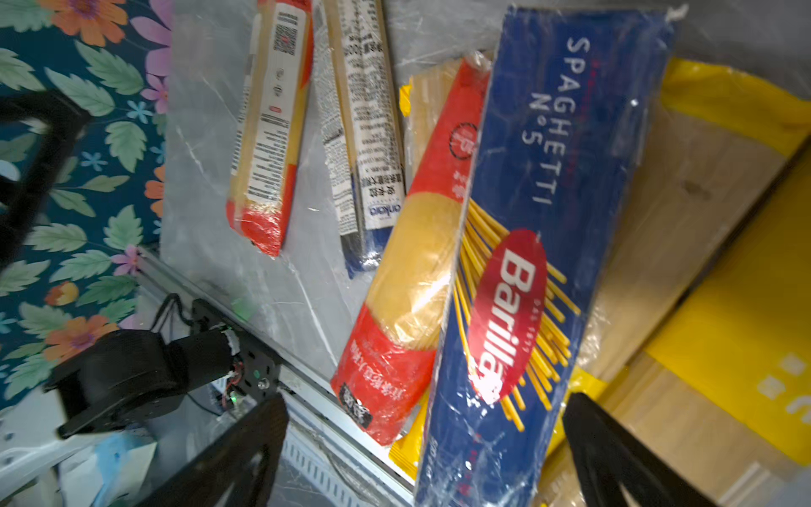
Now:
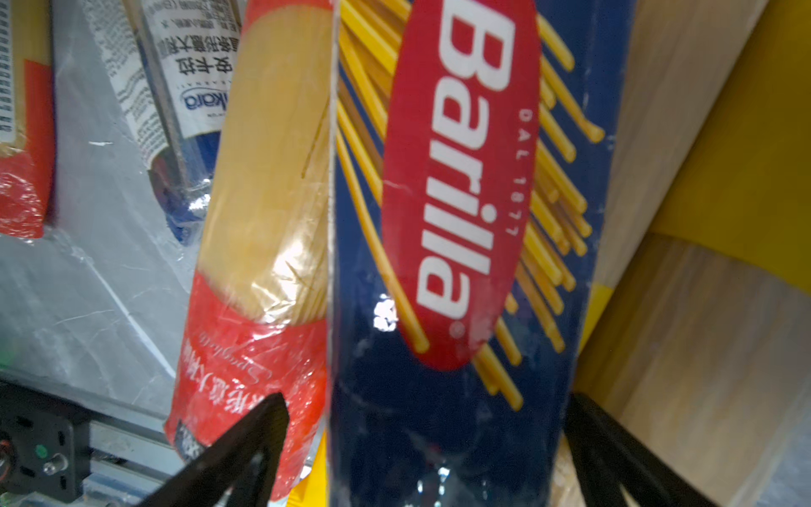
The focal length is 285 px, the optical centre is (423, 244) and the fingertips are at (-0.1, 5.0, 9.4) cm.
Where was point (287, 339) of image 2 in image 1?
[408, 356]
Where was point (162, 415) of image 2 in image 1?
[319, 372]
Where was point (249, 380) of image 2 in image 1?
[385, 372]
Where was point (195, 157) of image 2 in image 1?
[370, 240]
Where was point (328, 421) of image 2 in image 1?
[430, 408]
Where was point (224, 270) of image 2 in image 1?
[381, 311]
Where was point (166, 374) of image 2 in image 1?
[325, 349]
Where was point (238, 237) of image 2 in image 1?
[390, 297]
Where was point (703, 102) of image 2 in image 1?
[674, 285]
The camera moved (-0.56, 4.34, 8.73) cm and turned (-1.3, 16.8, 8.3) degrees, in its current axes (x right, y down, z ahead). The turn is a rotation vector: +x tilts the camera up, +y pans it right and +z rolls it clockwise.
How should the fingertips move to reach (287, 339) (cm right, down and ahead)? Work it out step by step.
In image 1: (408, 356)
Lens distortion: small
Corrected for the turn = (408, 356) rotated by (1.3, -16.8, -8.3) degrees = (338, 361)
Disparity in x = 338 - 287 = 51 px
Pixels from centre = 338 - 423 = -85 px
Depth = (focal length * move right - pixels from centre * move ahead) / disparity = (285 * (-0.56) - (-85) * 8.73) / 51 = (-159.6 - (-742.05)) / 51 = 582.45 / 51 = 11.4 cm
Right of the camera: about -5.5 cm
Down from the camera: about 3.6 cm
Offset = (right, down, depth) - fingertips = (-5.5, 3.6, 11.4) - (-0.1, 5.0, 9.4) = (-5.4, -1.4, 2.0) cm
Would closing now pinch that exact spot? no
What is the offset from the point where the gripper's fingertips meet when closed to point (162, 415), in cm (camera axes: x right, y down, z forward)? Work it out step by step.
In image 1: (319, 372)
Lens distortion: small
Corrected for the turn = (319, 372) rotated by (1.3, -16.8, -8.3) degrees = (236, 406)
Disparity in x = 236 - 162 = 74 px
Pixels from centre = 236 - 423 = -187 px
Depth = (focal length * move right - pixels from centre * move ahead) / disparity = (285 * (-0.56) - (-187) * 8.73) / 74 = (-159.6 - (-1632.51)) / 74 = 1472.91 / 74 = 19.9 cm
Right of the camera: about -18.4 cm
Down from the camera: about 11.3 cm
Offset = (right, down, depth) - fingertips = (-18.4, 11.3, 19.9) - (-0.1, 5.0, 9.4) = (-18.3, 6.3, 10.5) cm
Would closing now pinch that exact spot? no
